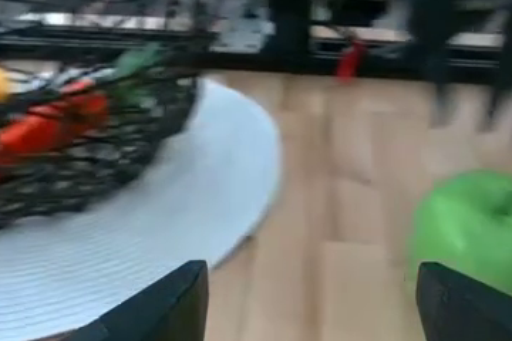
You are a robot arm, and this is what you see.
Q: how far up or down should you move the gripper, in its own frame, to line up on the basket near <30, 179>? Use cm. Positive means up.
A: -3.3
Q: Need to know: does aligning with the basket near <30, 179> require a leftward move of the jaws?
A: Yes
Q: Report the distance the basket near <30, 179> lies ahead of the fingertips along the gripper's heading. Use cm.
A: 18.5
